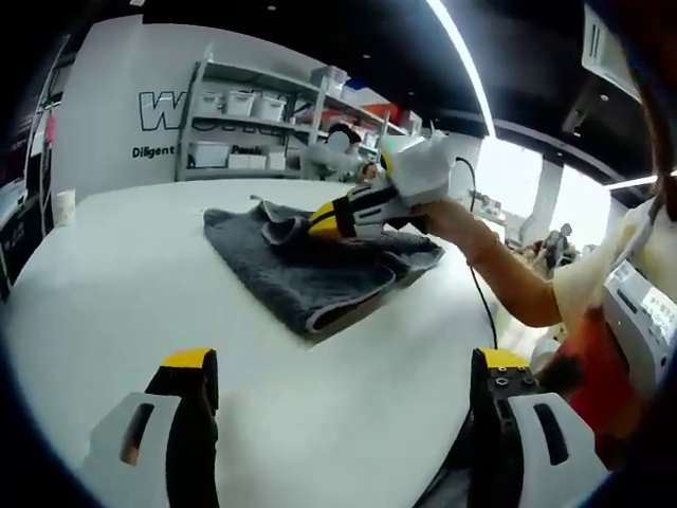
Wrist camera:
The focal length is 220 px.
What distance separates point (407,89) from the camera? No need to be exact.
Answer: 338 centimeters.
Which of the two, point (324,187) or point (430,204), is further from the camera?
Answer: Point (324,187).
Figure out the depth difference between point (278,141) and the closer point (336,331)
No need to be exact.
Answer: 259 centimeters.
Is point (272,414) or is point (354,268) the farther one from the camera?
Answer: Point (354,268).
If I drew a straight line from point (278,141) to point (407,89), how long would it be? No need to be exact.
Answer: 277 centimeters.
Point (430,204) is how far from point (354,268)? No need to be exact.
Answer: 13 centimeters.
